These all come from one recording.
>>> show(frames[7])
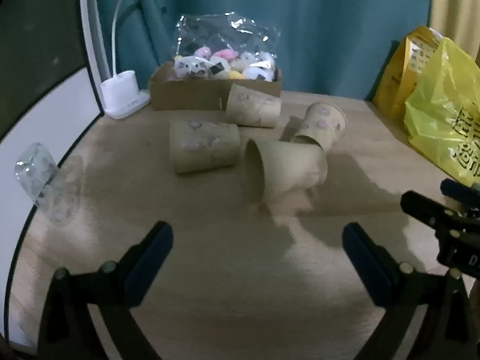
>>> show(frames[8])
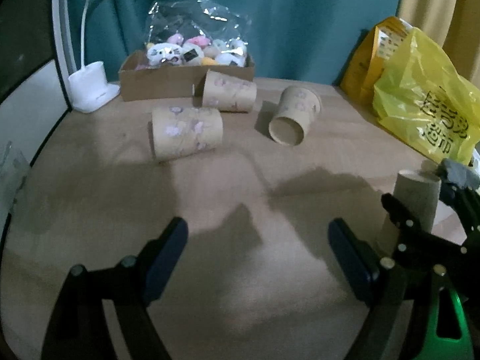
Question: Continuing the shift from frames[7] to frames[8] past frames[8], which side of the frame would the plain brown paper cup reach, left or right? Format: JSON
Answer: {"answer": "right"}

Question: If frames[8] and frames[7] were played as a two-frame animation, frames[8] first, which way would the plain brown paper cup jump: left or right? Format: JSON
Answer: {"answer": "left"}

